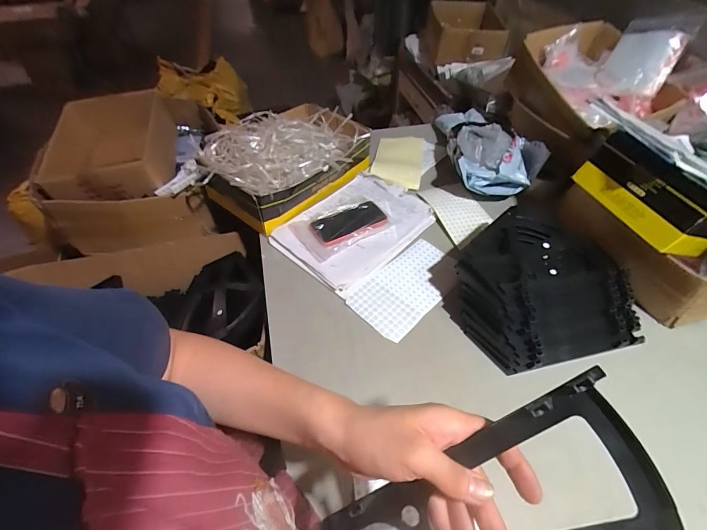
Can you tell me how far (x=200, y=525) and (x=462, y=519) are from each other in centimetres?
18.6

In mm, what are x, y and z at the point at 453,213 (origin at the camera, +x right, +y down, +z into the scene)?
(229, -118, 802)

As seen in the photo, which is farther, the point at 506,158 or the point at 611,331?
the point at 506,158

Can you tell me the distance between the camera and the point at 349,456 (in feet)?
0.863

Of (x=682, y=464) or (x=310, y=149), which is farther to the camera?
(x=310, y=149)

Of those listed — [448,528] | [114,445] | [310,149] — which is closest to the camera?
[114,445]

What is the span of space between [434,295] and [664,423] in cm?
38.4

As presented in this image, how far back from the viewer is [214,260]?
840 millimetres

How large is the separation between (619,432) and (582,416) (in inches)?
0.89

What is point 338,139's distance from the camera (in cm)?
85.6

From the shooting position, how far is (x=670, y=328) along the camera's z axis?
0.609 metres

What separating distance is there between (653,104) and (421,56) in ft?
2.821

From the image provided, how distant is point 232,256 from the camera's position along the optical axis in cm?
84.0

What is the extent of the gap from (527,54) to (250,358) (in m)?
0.939

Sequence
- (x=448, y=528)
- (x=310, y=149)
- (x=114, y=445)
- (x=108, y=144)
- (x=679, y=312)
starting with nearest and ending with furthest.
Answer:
(x=114, y=445) < (x=448, y=528) < (x=679, y=312) < (x=310, y=149) < (x=108, y=144)

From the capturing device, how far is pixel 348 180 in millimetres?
843

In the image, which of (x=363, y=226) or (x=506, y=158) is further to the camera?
(x=506, y=158)

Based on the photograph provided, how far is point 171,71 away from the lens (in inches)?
74.25

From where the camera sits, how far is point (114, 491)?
0.561 ft

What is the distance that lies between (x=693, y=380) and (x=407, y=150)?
0.750m

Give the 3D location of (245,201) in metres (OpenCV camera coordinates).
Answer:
(-0.219, -0.130, 0.710)

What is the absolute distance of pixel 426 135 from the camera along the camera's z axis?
1.022 m

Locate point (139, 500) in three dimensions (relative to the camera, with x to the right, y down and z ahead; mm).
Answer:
(-110, 121, 180)
